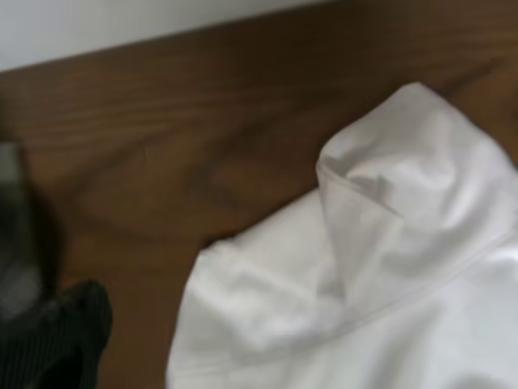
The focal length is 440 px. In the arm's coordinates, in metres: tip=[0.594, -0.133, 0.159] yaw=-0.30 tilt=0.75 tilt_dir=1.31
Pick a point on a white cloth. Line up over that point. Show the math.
White cloth: pixel (363, 295)
Spot straight below the gripper: (329, 287)
Gap right in the image ≈ 0.020 m
Gap up in the image ≈ -0.004 m
Image right, in the arm's axes = (cos(yaw), sin(yaw)) = (cos(-0.30), sin(-0.30)) = (0.955, -0.296)
Image up, in the arm's axes = (-sin(yaw), cos(yaw)) = (0.296, 0.955)
Move = gap right × image right + gap up × image up = 0.020 × (0.955, -0.296) + (-0.004) × (0.296, 0.955) = (0.018, -0.010) m
Target = tip + move = (0.594, -0.133) + (0.018, -0.010) = (0.612, -0.143) m
Length of the move = √(0.018² + (-0.010)²) = 0.021 m
Lined up before moving (within 0.02 m)? 0.021 ≥ 0.02, so no
